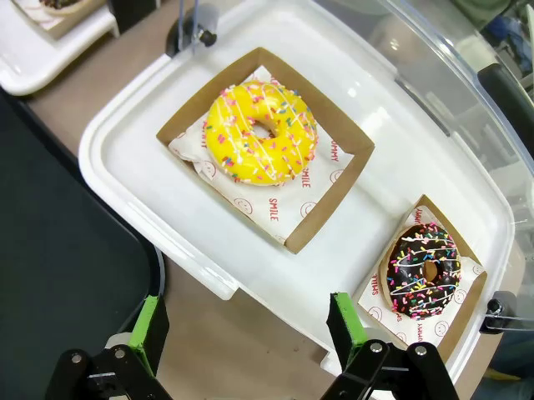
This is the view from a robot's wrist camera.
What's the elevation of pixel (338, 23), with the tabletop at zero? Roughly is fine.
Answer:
0.02 m
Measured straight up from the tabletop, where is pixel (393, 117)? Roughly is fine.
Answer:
0.00 m
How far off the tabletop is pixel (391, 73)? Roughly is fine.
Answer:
0.02 m
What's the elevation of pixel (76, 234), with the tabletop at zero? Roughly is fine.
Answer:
0.00 m
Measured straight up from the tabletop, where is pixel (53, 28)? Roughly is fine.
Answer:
0.02 m
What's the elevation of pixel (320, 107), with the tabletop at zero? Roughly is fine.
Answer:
0.02 m
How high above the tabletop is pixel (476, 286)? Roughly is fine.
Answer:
0.03 m
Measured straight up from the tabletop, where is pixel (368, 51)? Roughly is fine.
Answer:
0.02 m
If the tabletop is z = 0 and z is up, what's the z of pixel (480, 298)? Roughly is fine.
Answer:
0.03 m
